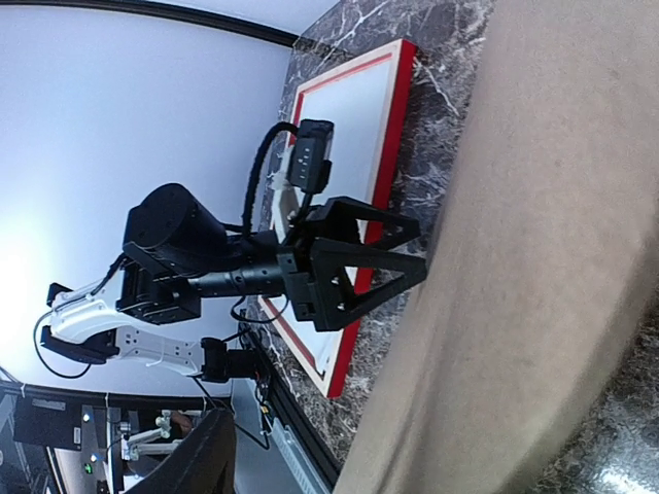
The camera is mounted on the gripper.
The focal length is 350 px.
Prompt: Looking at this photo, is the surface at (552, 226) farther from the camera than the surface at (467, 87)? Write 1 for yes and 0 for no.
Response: 0

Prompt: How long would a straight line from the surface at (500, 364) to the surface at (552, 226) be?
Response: approx. 98 millimeters

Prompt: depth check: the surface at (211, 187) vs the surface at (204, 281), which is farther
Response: the surface at (211, 187)

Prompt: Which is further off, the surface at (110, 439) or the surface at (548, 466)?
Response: the surface at (110, 439)

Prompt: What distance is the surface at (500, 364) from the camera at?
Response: approx. 211 millimeters

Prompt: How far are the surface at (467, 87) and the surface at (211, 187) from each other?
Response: approx. 669 millimeters

